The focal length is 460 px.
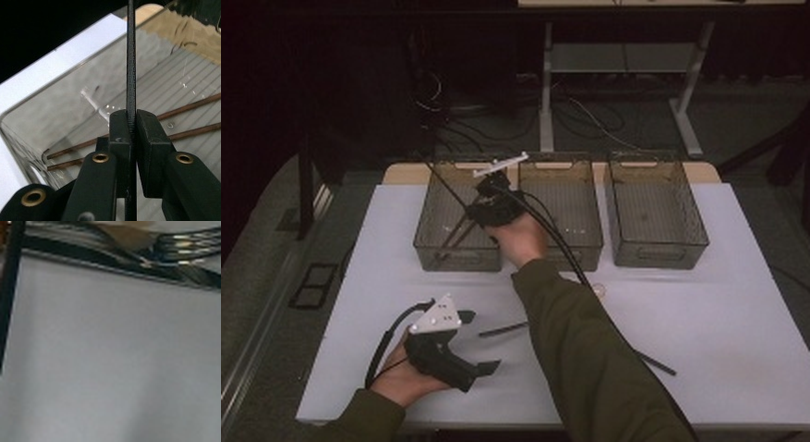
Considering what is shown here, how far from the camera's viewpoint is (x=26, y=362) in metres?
0.154

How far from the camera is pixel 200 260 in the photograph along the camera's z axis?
206 mm

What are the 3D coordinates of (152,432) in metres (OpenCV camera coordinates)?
(0.012, 0.032, 0.150)

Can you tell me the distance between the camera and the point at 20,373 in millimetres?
150

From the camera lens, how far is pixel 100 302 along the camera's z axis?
0.179m

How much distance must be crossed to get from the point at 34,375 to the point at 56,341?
0.054ft

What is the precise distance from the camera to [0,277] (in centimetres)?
16.3

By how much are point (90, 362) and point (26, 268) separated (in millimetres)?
48

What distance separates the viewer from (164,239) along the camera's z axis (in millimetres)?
206

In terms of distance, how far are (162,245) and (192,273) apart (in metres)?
0.017

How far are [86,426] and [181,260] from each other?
3.53 inches

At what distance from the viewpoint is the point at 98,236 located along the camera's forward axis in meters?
0.195

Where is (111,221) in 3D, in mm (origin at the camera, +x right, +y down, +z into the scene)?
(0, -49, 210)

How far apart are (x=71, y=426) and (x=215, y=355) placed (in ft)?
0.209

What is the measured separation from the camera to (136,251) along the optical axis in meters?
0.196

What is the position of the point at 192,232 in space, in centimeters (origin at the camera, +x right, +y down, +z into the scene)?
(3.5, -4.4, 21.5)

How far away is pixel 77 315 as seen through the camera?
17.2 cm
